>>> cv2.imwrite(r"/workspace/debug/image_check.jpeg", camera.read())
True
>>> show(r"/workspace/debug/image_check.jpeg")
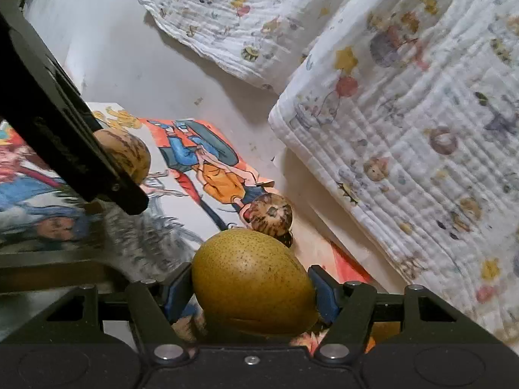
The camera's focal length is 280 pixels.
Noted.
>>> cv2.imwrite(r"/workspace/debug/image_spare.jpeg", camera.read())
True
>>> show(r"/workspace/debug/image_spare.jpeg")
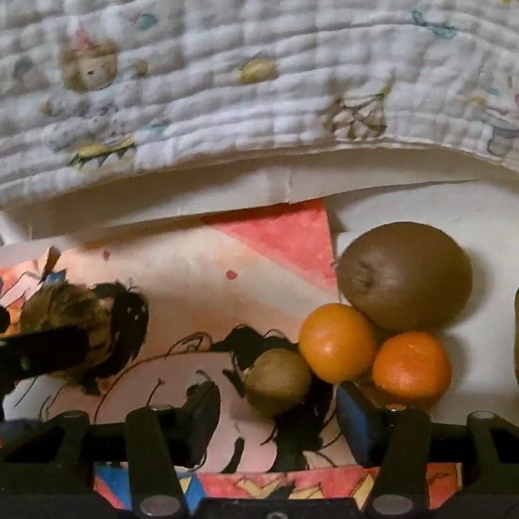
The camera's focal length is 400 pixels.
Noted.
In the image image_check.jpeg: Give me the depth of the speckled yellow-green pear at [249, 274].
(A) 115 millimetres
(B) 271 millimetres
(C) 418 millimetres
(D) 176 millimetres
(A) 115 millimetres
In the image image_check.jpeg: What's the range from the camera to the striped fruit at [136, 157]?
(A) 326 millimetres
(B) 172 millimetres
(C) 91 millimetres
(B) 172 millimetres
